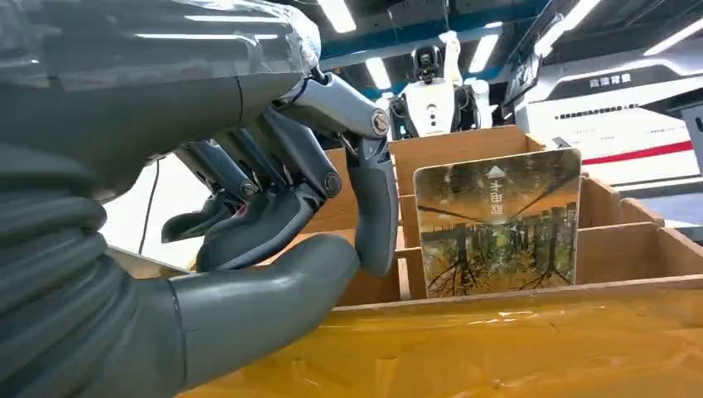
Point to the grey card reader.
not visible

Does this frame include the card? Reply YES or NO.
YES

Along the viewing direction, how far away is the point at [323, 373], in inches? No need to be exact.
4

